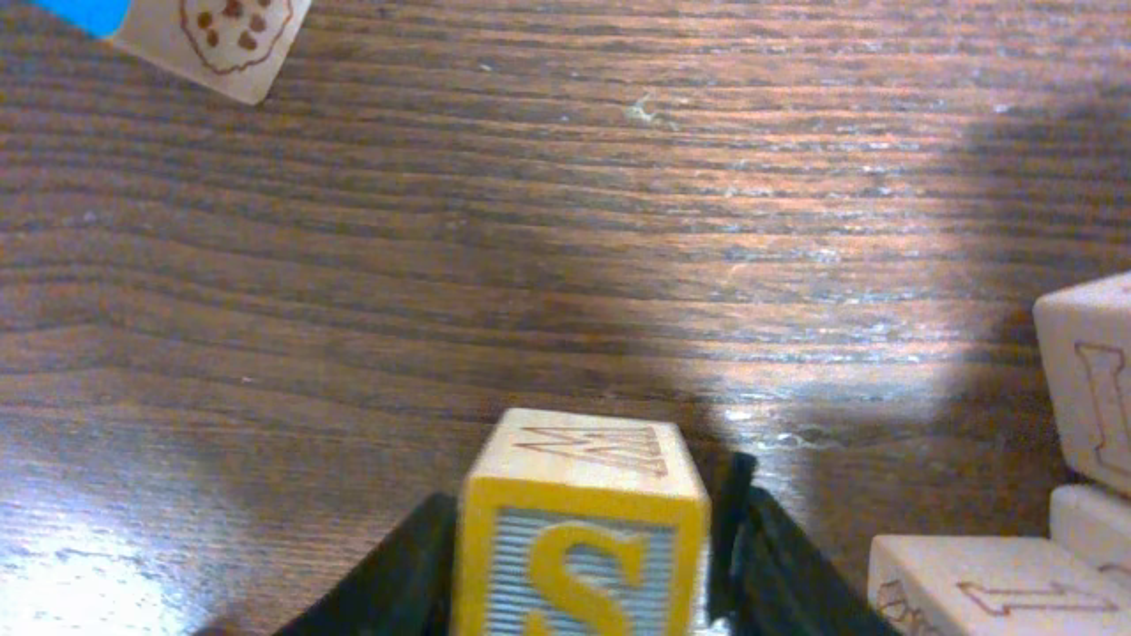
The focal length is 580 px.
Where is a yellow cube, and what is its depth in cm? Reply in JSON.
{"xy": [584, 502], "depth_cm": 6.8}
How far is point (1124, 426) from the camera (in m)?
0.081
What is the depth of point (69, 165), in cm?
10.1
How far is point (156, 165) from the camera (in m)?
0.100
